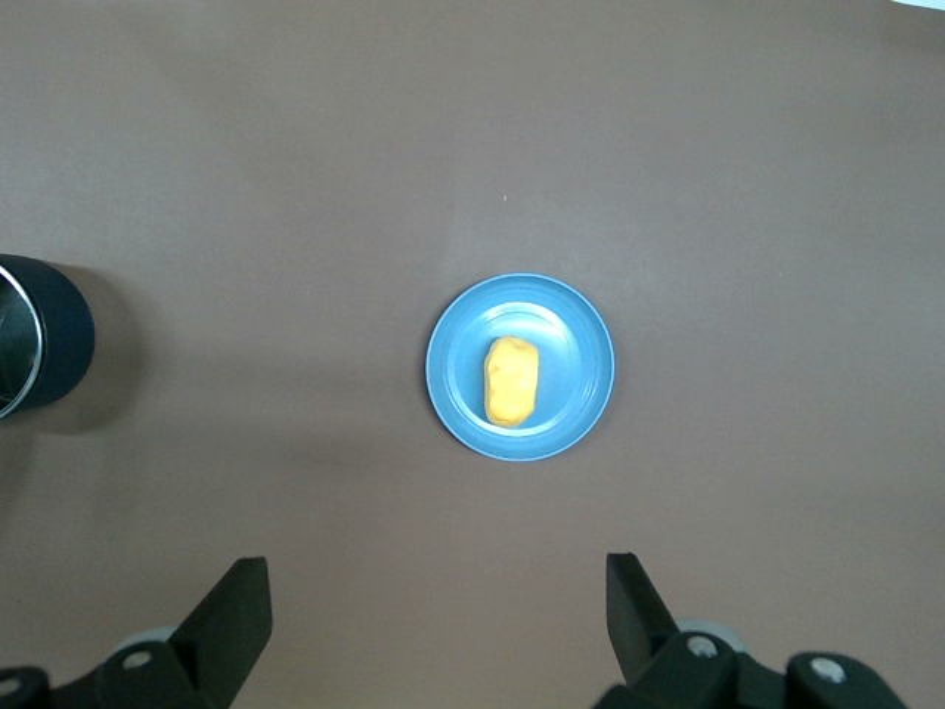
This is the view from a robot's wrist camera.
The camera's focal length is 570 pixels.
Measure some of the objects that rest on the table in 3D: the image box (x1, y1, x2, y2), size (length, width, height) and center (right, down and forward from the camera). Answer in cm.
1. blue plate: [425, 273, 614, 461], [19.5, 19.2, 1.8], [5.1, 1.4, 60.8] cm

